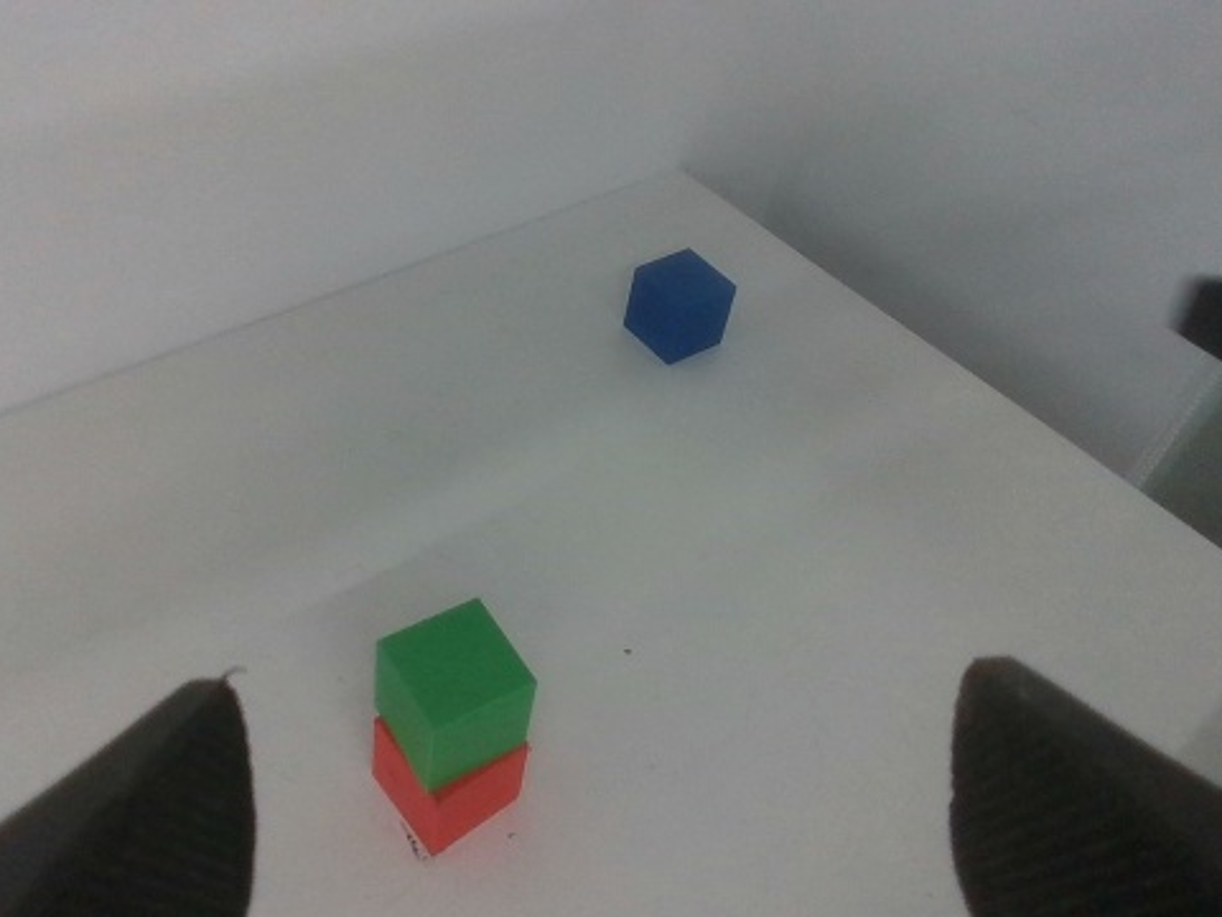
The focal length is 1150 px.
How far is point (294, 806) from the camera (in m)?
0.543
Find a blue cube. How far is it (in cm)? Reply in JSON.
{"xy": [678, 309], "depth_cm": 75.3}
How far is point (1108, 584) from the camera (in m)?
0.699
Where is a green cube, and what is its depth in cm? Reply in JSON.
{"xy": [451, 673], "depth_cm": 47.0}
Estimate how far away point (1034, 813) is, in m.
0.100
